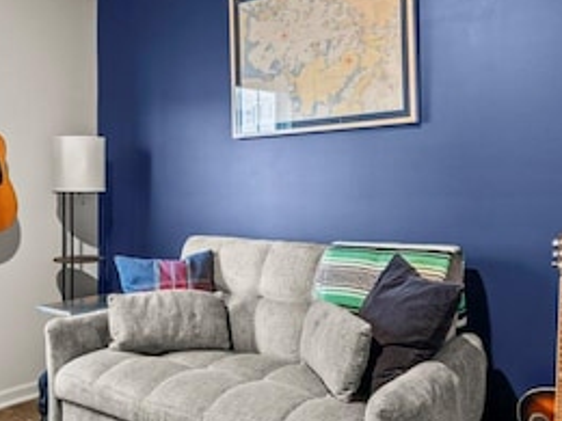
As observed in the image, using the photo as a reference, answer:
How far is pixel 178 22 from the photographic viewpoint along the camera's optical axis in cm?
343

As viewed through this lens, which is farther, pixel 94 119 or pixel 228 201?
pixel 94 119

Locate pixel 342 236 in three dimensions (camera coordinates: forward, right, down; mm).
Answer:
(2860, 267, 117)

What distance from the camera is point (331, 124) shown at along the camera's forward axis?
9.41 ft

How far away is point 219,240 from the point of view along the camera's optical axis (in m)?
2.98

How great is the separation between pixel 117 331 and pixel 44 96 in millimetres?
1708

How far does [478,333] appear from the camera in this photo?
2.52 m

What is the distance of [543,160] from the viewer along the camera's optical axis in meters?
2.38

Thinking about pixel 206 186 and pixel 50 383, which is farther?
pixel 206 186

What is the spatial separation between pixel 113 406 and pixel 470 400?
1238 mm

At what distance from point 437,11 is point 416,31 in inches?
4.3

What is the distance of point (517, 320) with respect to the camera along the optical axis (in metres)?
2.43

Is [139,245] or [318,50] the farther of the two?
[139,245]

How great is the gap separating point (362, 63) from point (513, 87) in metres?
0.64

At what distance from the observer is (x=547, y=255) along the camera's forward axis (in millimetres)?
2370

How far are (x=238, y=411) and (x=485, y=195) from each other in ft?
4.20

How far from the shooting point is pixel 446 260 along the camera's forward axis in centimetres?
236

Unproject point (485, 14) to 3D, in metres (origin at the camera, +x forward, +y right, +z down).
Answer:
(2.49, 0.78, -0.77)

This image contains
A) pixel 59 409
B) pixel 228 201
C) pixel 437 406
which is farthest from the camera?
pixel 228 201

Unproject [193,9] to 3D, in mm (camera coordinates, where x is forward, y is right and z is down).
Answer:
(3364, -494, -1109)

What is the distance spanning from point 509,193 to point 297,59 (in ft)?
3.76

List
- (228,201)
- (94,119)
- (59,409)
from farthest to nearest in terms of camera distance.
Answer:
(94,119) → (228,201) → (59,409)

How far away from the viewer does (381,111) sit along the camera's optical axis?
8.94 feet
